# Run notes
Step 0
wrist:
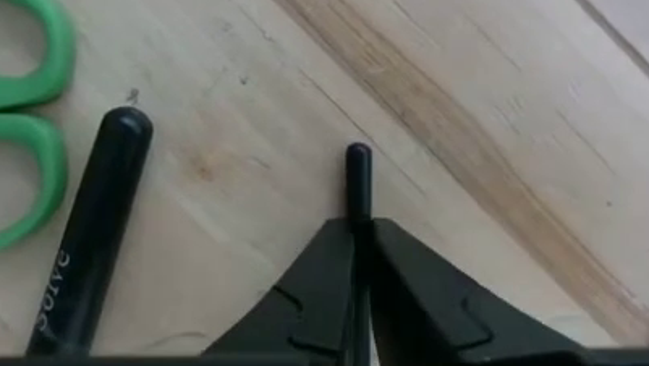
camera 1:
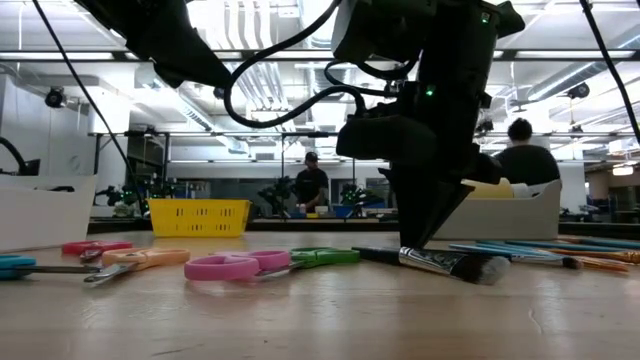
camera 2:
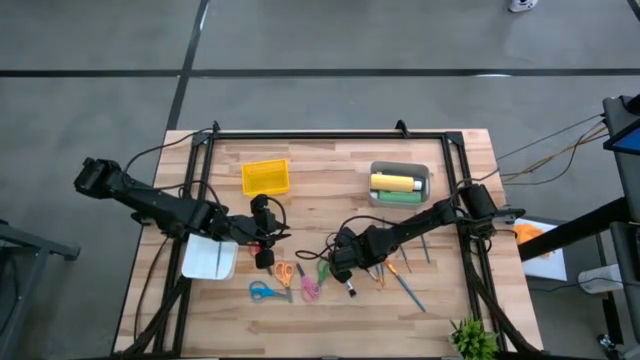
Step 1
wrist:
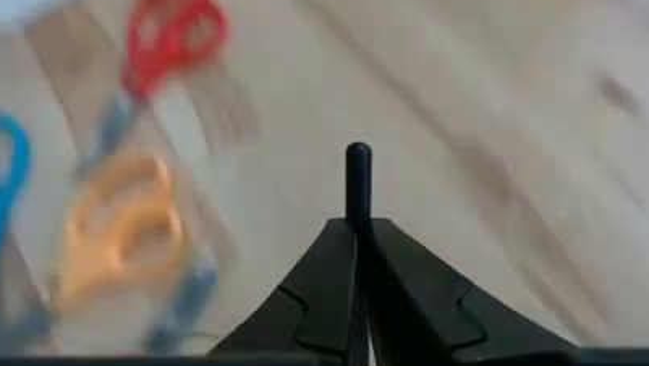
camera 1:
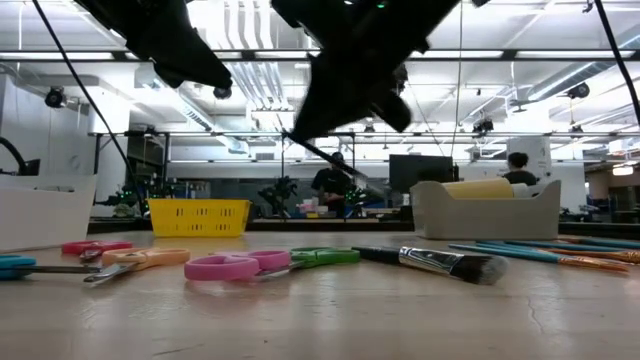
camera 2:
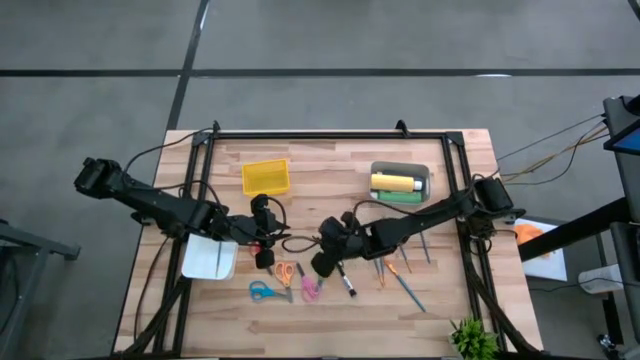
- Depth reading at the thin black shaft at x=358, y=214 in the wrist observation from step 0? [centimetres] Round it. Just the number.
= 11
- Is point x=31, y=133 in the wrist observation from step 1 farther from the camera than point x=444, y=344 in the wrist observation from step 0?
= yes
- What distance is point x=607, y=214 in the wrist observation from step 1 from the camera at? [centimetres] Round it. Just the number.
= 21
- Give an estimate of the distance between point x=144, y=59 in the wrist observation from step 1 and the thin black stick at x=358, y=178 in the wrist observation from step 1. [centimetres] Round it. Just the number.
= 20
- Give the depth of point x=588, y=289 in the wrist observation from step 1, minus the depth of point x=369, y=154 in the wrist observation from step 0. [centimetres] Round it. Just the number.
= 10
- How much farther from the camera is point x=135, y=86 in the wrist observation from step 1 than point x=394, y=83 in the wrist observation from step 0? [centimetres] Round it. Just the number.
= 16
